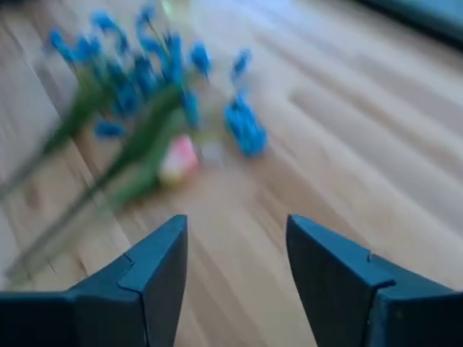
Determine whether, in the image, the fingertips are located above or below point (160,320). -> Above
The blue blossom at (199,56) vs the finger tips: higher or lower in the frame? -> Higher
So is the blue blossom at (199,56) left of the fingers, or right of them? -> Left
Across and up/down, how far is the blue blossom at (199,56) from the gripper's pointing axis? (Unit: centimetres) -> Left: 2.9 centimetres, up: 5.7 centimetres
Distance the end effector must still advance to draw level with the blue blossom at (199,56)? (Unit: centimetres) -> Around 29.1 centimetres
